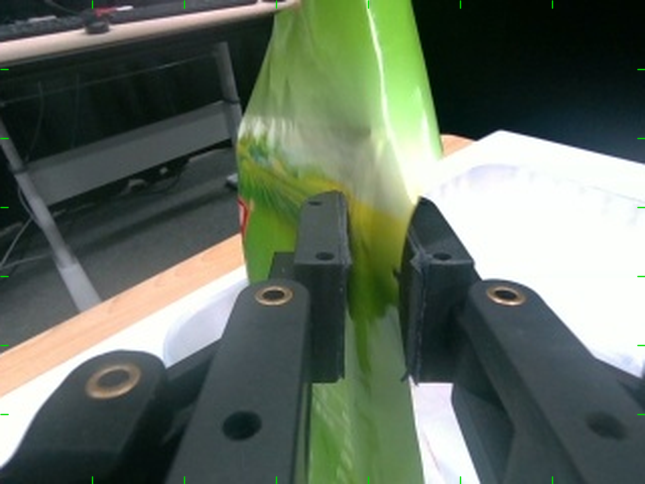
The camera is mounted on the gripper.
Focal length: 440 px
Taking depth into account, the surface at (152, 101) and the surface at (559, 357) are 210 cm apart.
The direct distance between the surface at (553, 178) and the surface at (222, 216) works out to 162 cm.
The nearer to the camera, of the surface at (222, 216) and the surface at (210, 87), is the surface at (222, 216).
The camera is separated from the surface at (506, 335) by 7 cm.
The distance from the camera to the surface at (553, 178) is 26 cm.
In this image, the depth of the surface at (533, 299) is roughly 7 cm.
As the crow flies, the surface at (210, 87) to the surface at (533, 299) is 221 cm.
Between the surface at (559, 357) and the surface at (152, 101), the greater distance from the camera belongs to the surface at (152, 101).
